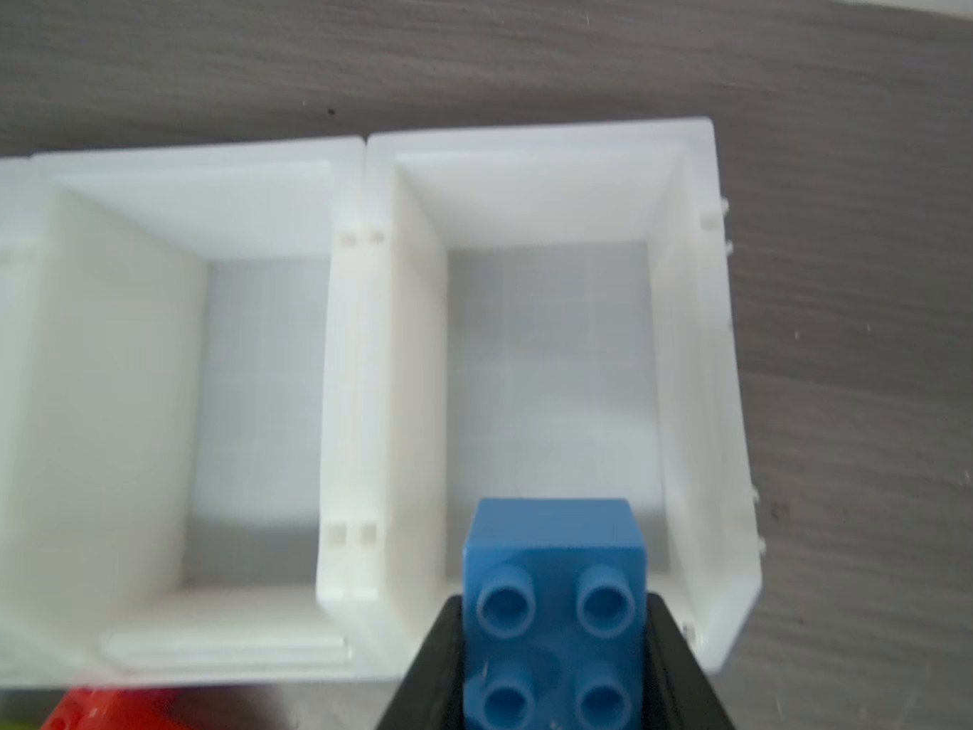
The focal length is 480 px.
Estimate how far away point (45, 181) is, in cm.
16.7
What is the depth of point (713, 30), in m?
0.268
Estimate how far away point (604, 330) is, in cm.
22.5
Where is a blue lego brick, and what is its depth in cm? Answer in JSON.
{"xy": [553, 603], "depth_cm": 7.6}
